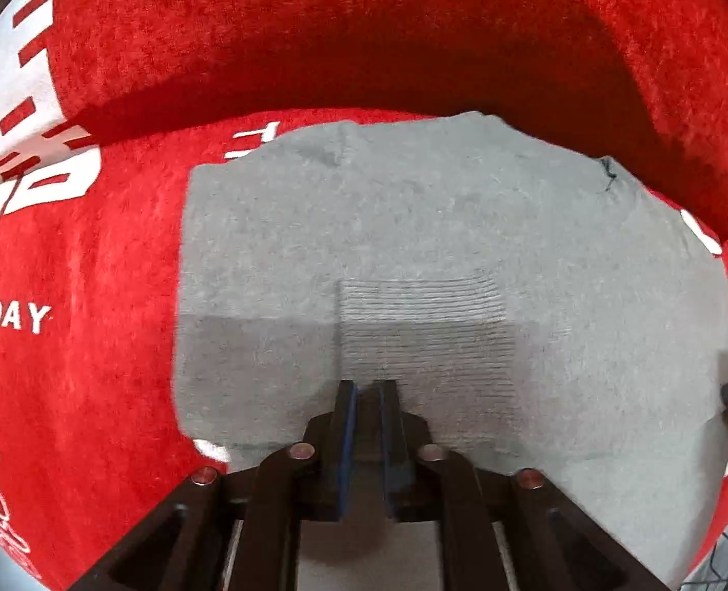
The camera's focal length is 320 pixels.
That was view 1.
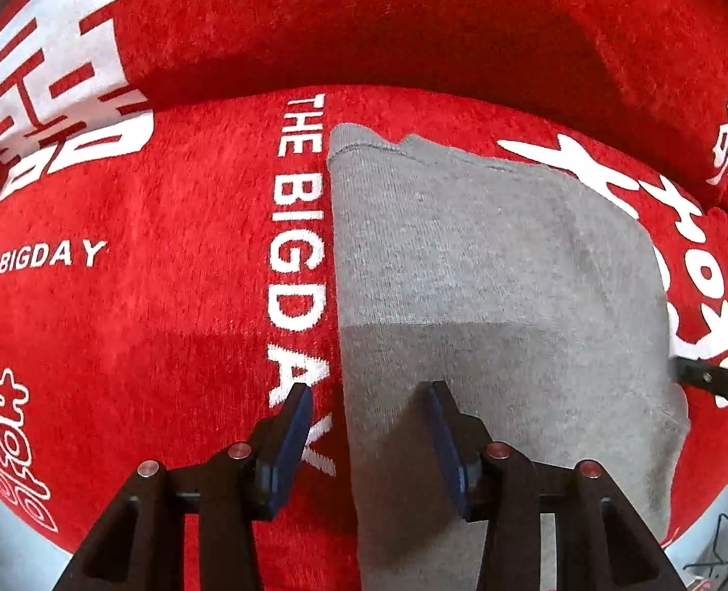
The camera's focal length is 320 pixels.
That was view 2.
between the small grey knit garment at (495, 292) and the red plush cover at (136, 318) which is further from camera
red plush cover

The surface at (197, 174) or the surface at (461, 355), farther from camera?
surface at (197, 174)

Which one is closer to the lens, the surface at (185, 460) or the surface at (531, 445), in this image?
surface at (531, 445)

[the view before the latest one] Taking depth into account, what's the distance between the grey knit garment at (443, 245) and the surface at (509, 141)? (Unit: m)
0.13

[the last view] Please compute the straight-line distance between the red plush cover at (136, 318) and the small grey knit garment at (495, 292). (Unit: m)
0.24

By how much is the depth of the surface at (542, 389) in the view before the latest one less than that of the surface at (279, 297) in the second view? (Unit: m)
0.06

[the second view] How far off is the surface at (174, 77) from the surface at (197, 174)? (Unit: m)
0.13

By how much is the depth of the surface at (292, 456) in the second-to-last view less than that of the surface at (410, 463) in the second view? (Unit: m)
0.04

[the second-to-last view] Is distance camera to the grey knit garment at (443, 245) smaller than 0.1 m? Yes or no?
No.

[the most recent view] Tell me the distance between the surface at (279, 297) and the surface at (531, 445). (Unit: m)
0.16

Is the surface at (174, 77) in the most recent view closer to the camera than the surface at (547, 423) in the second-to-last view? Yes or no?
No.

